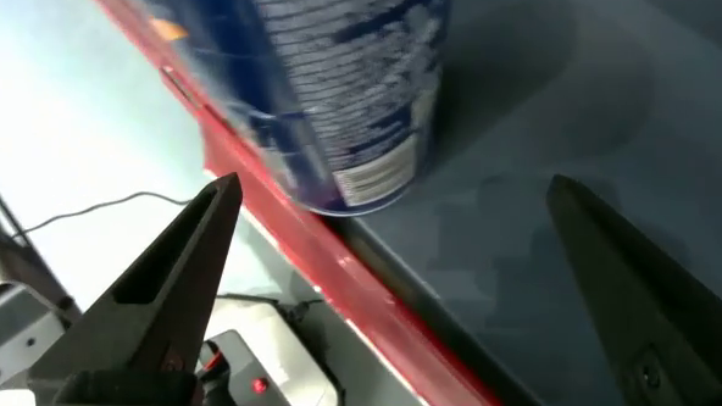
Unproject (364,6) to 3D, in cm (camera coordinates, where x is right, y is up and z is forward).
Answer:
(0.0, 3.0, 6.1)

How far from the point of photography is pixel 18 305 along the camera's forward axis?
0.318m

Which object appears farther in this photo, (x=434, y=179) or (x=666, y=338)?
(x=434, y=179)

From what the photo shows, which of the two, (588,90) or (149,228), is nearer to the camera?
(588,90)

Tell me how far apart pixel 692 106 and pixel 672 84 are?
1.1 centimetres

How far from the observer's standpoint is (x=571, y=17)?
170 millimetres

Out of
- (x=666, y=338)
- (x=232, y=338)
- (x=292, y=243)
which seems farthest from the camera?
(x=232, y=338)

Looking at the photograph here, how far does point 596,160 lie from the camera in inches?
5.93

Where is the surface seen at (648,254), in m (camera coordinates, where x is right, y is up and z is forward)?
(0.063, -0.011, 0.088)

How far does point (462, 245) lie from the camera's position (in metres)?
0.146

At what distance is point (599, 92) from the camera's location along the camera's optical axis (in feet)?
0.521

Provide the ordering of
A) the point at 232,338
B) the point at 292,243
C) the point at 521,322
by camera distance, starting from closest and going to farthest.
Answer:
the point at 521,322
the point at 292,243
the point at 232,338

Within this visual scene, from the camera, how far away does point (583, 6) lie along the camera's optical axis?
171mm

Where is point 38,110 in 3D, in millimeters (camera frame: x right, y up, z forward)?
(-942, 271, 1177)

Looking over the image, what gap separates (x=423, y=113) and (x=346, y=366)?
0.897m

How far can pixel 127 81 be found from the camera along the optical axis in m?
1.148

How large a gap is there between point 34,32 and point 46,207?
562 mm

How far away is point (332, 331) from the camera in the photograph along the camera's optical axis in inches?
36.68

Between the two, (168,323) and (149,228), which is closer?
(168,323)

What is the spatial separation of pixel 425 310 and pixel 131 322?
0.097 m

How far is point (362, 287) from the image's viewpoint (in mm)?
149

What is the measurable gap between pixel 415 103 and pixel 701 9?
6.14 inches

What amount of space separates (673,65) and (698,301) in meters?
0.125
